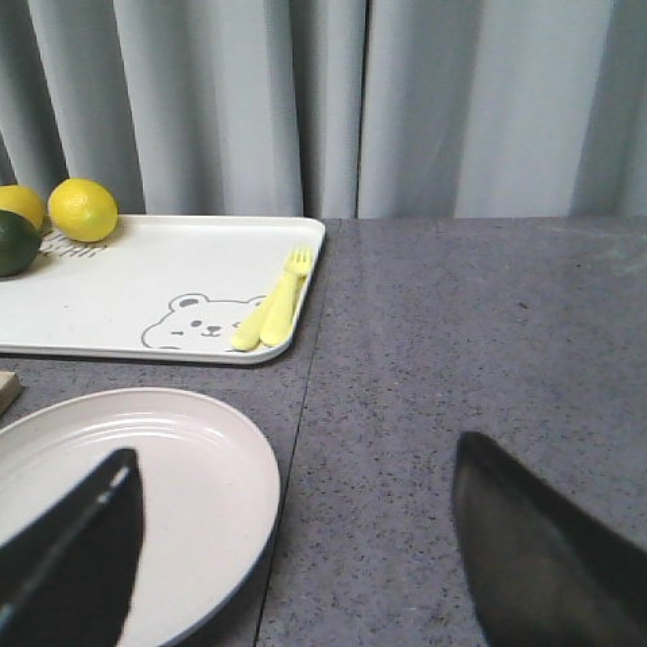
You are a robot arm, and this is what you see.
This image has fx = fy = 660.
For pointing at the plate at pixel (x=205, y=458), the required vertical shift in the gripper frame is down.
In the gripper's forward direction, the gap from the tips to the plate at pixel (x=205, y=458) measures 0.256 meters.
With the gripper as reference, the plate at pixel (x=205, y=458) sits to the left.
